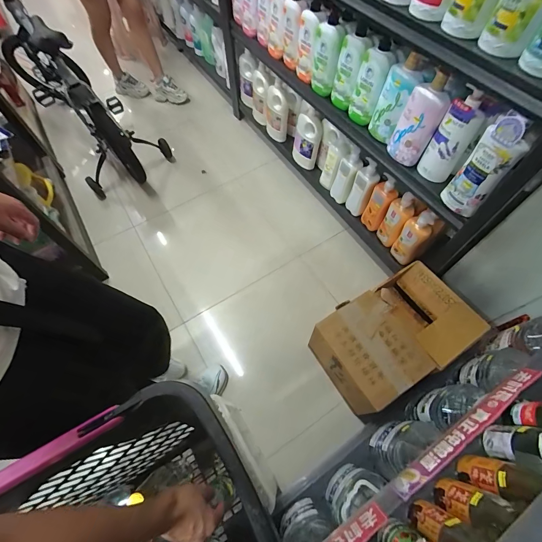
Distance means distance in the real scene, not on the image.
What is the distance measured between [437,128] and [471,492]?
0.813 m

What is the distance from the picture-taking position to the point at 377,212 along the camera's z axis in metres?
1.175

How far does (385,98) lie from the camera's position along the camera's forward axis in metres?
0.884

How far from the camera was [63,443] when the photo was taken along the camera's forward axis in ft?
1.282

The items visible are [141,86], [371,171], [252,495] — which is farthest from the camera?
[141,86]

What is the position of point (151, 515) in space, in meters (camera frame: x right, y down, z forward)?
(-0.149, 0.304, 0.368)

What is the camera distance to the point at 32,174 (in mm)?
1268

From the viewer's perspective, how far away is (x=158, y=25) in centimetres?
198.0

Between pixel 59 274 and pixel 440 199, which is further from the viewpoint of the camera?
pixel 440 199

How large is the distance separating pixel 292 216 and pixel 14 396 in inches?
48.74

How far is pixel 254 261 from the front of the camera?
4.706 ft

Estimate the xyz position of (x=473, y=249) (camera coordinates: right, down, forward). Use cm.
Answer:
(68.3, -7.2, 99.6)

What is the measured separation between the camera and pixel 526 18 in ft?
1.782

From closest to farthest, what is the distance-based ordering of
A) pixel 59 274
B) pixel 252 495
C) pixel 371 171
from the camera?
pixel 252 495, pixel 59 274, pixel 371 171

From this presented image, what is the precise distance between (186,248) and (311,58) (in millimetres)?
933

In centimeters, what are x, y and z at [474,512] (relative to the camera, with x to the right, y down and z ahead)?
(30.4, 36.2, 44.3)

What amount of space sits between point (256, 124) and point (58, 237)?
109.3 centimetres

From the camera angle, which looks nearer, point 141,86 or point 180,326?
point 180,326

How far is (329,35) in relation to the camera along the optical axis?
0.917m

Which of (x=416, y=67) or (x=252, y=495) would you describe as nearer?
(x=252, y=495)

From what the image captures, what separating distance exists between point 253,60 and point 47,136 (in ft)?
3.933

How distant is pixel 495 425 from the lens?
0.576 metres

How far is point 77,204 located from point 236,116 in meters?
0.993
